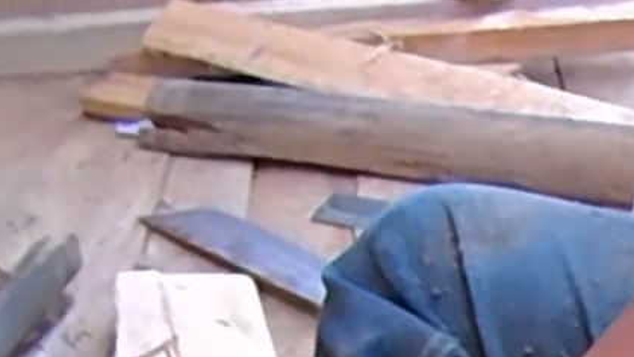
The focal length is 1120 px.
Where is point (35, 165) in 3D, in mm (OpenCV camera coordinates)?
(-242, -10, 1020)

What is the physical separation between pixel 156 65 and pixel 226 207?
9.28 inches

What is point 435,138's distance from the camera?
0.890 m

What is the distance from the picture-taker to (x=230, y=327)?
740mm

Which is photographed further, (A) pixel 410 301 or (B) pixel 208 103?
(B) pixel 208 103

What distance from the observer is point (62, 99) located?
3.743 feet

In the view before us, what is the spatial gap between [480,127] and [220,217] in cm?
21.7

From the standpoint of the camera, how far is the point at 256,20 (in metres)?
1.104

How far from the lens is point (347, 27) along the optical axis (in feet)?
3.432

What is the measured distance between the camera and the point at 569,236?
46.6 cm

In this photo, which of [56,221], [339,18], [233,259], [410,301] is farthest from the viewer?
[339,18]

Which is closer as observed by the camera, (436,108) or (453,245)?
(453,245)

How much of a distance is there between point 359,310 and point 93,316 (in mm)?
378

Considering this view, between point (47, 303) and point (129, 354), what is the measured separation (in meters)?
0.087

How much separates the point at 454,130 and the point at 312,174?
12.6cm

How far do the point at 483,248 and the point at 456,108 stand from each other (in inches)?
18.71

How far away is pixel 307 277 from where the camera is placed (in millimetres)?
780

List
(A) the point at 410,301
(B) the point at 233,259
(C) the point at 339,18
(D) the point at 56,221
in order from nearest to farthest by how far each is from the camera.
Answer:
(A) the point at 410,301, (B) the point at 233,259, (D) the point at 56,221, (C) the point at 339,18

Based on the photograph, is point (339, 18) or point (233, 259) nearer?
point (233, 259)

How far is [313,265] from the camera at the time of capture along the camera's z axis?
79.6cm

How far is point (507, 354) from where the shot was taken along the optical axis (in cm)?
42.0

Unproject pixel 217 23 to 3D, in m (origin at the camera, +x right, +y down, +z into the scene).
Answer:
(-0.094, -0.148, 1.110)

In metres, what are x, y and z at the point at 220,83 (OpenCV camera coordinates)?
(-0.084, -0.083, 1.023)
